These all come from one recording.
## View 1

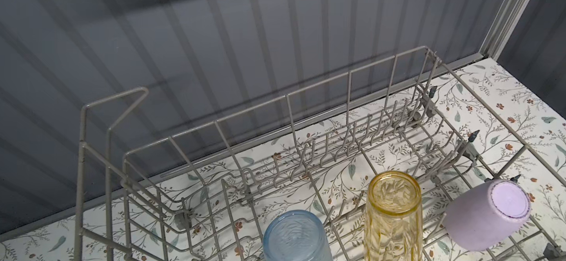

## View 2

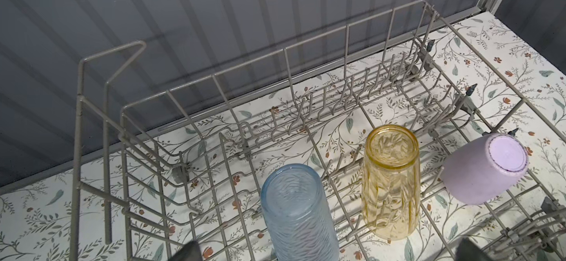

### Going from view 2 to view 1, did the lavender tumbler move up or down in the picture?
down

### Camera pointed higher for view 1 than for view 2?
yes

